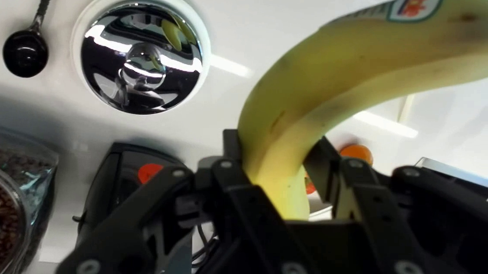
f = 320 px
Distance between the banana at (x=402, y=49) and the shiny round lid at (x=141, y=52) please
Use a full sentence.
The actual distance between the banana at (x=402, y=49) and the shiny round lid at (x=141, y=52) is close to 0.274 m.
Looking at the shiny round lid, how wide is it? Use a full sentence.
Edge to edge, the shiny round lid spans 0.127 m.
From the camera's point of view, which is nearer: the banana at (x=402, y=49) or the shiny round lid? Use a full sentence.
Between the banana at (x=402, y=49) and the shiny round lid, the lens is nearest to the banana.
